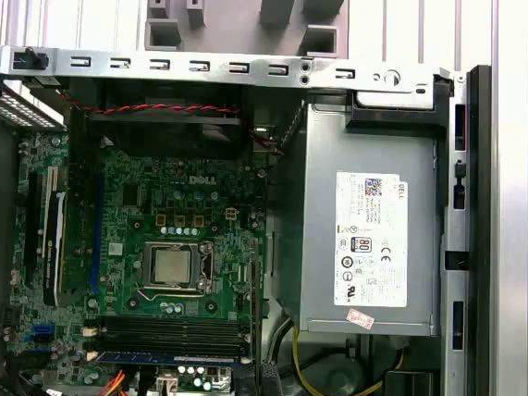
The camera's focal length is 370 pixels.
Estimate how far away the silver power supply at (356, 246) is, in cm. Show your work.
Actual span ~ 11.6 cm
Endpoints: (355, 332), (359, 133)
Span in the image = sqrt((359 - 355)**2 + (332 - 133)**2) = 199 px
Depth = focal length * actual span / span in the image = 370 * 11.6 / 199 = 21.6 cm
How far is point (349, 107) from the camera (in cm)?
21.1
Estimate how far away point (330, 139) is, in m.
0.217
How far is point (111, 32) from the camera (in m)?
0.379
